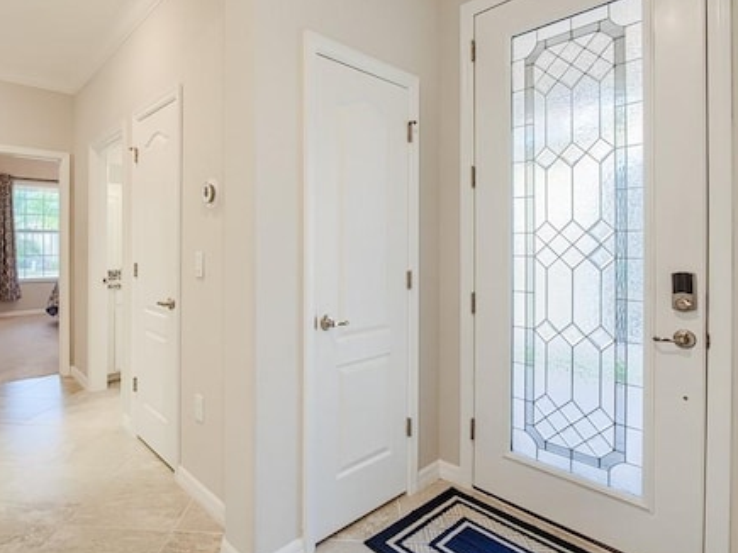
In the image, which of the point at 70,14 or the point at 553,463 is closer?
the point at 553,463

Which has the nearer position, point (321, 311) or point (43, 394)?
point (321, 311)

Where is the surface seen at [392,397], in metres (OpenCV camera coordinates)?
(0.10, 0.60, 2.32)

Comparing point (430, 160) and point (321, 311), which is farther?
point (430, 160)

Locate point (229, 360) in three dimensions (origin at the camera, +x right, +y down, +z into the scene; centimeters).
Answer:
(-57, 33, 176)

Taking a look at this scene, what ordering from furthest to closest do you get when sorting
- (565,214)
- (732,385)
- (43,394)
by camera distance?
(43,394)
(565,214)
(732,385)

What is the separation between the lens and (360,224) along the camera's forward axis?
2.08m

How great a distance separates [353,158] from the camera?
6.60 feet

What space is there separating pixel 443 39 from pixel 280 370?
1972 millimetres

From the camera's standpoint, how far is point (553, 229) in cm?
214

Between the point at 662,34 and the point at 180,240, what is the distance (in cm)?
235

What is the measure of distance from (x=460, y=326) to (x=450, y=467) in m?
0.78

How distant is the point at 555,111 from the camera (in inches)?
82.1

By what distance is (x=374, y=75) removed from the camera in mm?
2069

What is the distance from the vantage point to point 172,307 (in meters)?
2.46

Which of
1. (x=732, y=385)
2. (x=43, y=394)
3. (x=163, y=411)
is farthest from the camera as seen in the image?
(x=43, y=394)

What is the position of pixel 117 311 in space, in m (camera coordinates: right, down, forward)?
(-2.42, 0.33, 4.05)

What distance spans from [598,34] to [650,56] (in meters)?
0.25

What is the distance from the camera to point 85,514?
6.92 feet

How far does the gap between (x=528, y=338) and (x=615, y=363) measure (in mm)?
363

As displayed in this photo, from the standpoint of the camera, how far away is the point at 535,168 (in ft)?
7.13

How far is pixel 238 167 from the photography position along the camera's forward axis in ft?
5.50

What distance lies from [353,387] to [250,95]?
4.41 ft
